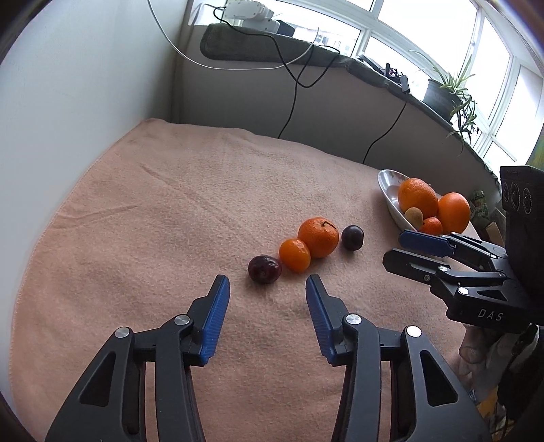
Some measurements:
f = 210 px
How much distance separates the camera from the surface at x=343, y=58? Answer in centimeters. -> Close to 32.2 centimeters.
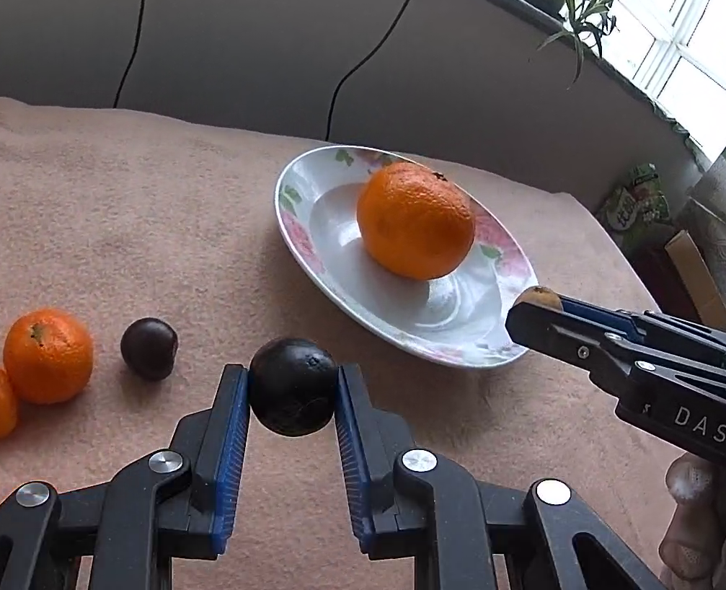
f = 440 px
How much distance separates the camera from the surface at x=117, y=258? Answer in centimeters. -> Close to 19.5 centimeters.
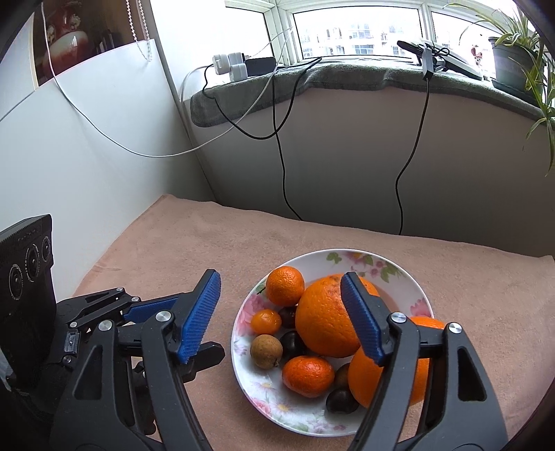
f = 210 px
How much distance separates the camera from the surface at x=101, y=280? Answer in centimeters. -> Close to 29.3 centimeters.
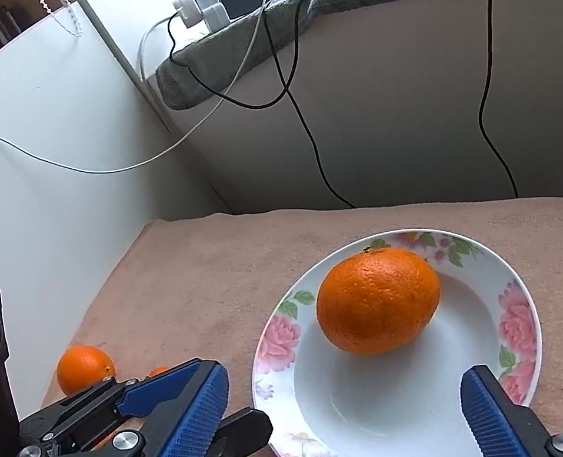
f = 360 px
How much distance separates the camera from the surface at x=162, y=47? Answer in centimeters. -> Close to 55.6 centimeters.
